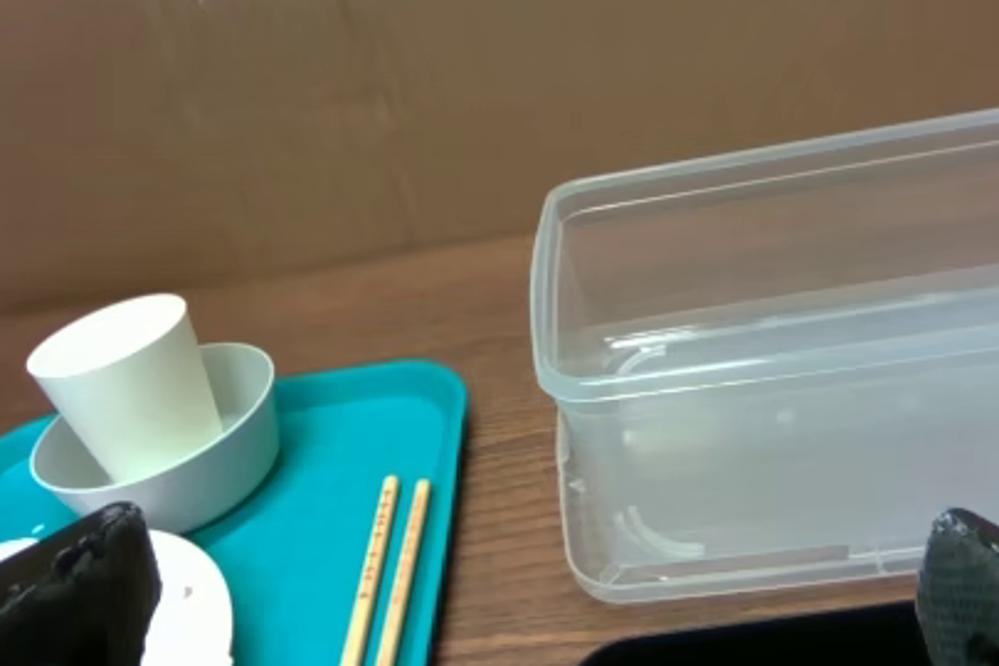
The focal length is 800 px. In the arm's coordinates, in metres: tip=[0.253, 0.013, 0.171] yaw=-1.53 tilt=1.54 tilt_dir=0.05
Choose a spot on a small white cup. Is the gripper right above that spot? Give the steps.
Small white cup: at (114, 368)
Going straight down, the gripper lands: below the picture
Offset right in the picture: about -0.220 m
Offset up in the picture: about 0.236 m
Picture right, in the arm's axes = (cos(yaw), sin(yaw)) = (cos(-1.53), sin(-1.53)) = (0.041, -0.999)
Picture up, in the arm's axes = (-sin(yaw), cos(yaw)) = (0.999, 0.041)
Move = offset right * picture right + offset up * picture up = -0.220 * (0.041, -0.999) + 0.236 * (0.999, 0.041) = (0.227, 0.229) m
New position = tip + move = (0.253, 0.013) + (0.227, 0.229) = (0.480, 0.242) m
Length of the move = sqrt(0.227^2 + 0.229^2) = 0.322 m
Lined up (within 0.02 m)? 0.322 >= 0.02, so no
